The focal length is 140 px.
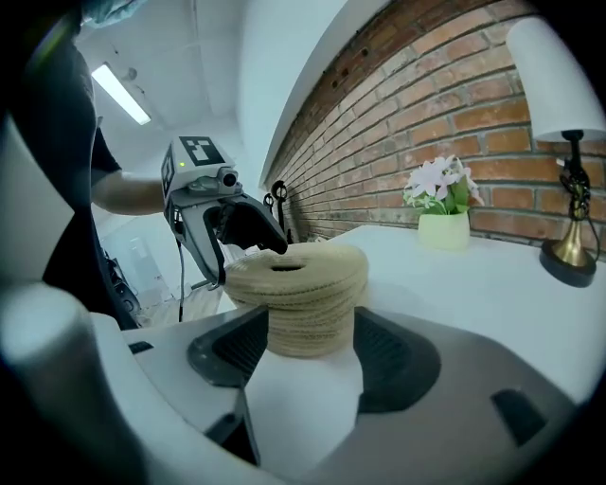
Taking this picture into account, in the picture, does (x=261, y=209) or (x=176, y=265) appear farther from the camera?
(x=176, y=265)

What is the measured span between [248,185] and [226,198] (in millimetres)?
2709

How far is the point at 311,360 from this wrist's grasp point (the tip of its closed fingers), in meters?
0.106

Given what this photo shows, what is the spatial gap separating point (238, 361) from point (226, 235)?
190mm

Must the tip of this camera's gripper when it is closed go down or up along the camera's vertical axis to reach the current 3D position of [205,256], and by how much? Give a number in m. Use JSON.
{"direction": "up", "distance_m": 0.037}

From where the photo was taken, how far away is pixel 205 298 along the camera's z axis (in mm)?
2083

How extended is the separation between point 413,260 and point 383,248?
10.2 cm

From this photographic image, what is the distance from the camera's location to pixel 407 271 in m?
0.243

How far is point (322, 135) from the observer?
646 mm

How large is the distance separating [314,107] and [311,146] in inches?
8.89

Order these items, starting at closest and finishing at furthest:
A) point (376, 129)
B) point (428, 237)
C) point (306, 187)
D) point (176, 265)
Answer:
point (428, 237)
point (376, 129)
point (306, 187)
point (176, 265)

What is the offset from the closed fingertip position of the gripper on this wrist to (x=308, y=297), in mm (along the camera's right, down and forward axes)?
(9, -1, 14)

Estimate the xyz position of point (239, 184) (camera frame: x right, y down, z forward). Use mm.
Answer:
(-98, -81, 193)

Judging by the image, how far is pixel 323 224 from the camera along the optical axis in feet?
3.318

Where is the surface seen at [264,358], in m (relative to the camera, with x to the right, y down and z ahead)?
(-0.056, 0.166, 0.160)

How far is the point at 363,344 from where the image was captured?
0.239ft

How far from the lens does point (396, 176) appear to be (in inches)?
15.82

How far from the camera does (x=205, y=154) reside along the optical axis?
0.148m

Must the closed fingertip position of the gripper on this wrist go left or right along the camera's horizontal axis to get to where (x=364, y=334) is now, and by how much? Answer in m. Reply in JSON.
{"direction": "right", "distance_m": 0.042}

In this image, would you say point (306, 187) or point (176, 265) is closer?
point (306, 187)

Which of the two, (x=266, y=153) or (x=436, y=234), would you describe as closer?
(x=436, y=234)

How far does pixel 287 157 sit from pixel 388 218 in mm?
1042

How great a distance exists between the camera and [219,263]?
0.396 ft

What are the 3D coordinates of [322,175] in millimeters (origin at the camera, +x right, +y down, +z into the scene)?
(100, -370, 795)

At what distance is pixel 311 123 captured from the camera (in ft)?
2.240

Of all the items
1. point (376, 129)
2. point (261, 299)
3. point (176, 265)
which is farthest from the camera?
point (176, 265)

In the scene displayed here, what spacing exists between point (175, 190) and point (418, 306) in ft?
1.161
